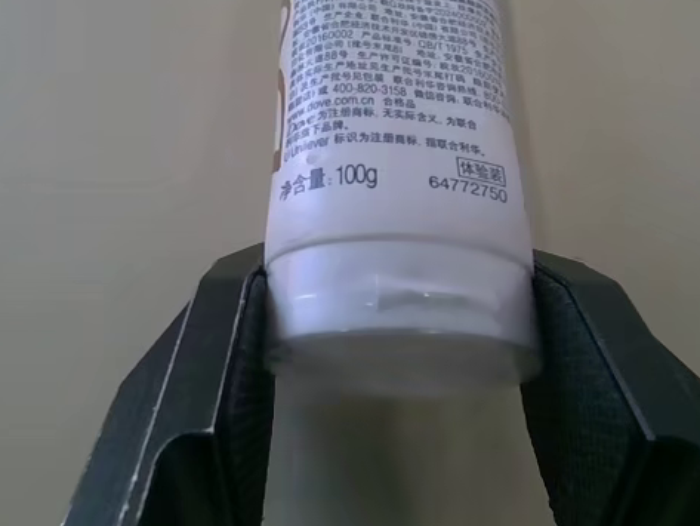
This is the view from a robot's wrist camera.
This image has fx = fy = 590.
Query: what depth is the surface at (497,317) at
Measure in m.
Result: Maybe 0.074 m.
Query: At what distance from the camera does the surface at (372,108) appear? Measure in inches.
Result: About 3.3 in from the camera.
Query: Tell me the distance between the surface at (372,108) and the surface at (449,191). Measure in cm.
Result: It comes to 1.7 cm.
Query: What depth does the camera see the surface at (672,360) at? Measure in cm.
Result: Maybe 6.6 cm.
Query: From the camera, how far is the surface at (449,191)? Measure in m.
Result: The camera is 0.079 m from the surface at (449,191).
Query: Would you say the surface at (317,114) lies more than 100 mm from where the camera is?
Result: No.
